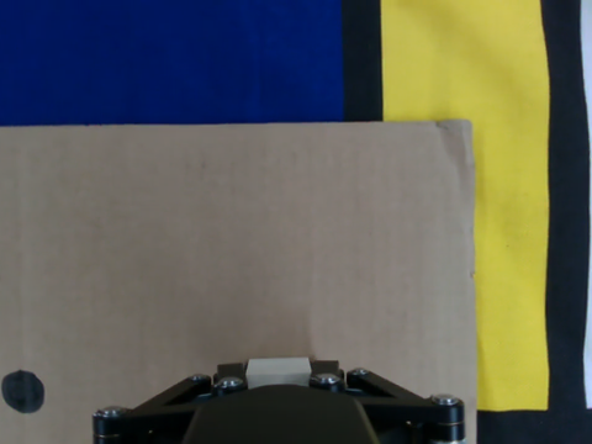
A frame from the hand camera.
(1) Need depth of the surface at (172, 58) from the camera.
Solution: 28.8 centimetres
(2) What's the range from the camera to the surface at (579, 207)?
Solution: 29.3 centimetres
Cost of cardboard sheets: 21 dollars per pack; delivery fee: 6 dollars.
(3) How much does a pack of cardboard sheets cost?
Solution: A pack of cardboard sheets costs 21 dollars.
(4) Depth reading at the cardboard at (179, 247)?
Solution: 28.6 centimetres
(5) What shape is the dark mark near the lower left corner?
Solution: It is roughly round.
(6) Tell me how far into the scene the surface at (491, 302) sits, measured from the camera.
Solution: 29.2 centimetres
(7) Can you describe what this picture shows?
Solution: A black gripper reaches over a plain brown cardboard sheet that lies on a surface with blue, yellow, black and white areas.
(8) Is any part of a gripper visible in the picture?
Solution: Yes, at the bottom.
